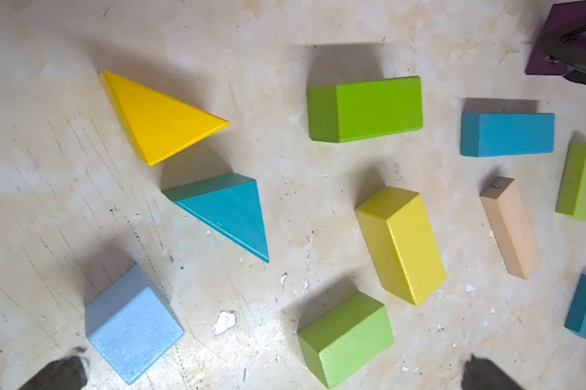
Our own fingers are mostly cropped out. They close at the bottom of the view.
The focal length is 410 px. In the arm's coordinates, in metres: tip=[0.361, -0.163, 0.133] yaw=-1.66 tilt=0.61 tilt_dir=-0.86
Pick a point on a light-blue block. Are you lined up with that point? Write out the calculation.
Light-blue block: at (133, 325)
Going straight down, the gripper lands at: (157, 254)
Gap right in the picture ~ -0.016 m
Gap up in the picture ~ -0.020 m
Picture right, in the arm's axes = (cos(yaw), sin(yaw)) = (cos(-1.66), sin(-1.66)) = (-0.089, -0.996)
Picture up, in the arm's axes = (-sin(yaw), cos(yaw)) = (0.996, -0.089)
Move = gap right * picture right + gap up * picture up = -0.016 * (-0.089, -0.996) + (-0.020) * (0.996, -0.089) = (-0.018, 0.018) m
New position = tip + move = (0.361, -0.163) + (-0.018, 0.018) = (0.343, -0.145) m
Length of the move = sqrt((-0.018)**2 + 0.018**2) = 0.025 m
Lined up (within 0.02 m)? 0.025 >= 0.02, so no
